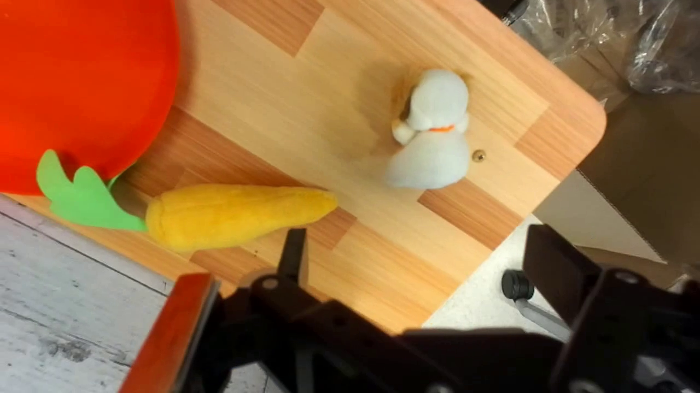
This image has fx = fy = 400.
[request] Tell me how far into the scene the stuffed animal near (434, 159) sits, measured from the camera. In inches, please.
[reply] 8.1
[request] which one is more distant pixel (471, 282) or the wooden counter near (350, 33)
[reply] pixel (471, 282)
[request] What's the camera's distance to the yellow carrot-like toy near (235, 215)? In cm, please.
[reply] 22.2
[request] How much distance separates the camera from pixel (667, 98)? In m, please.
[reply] 0.734
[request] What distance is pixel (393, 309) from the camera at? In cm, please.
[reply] 27.8
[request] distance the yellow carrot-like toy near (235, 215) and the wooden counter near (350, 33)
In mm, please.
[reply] 116
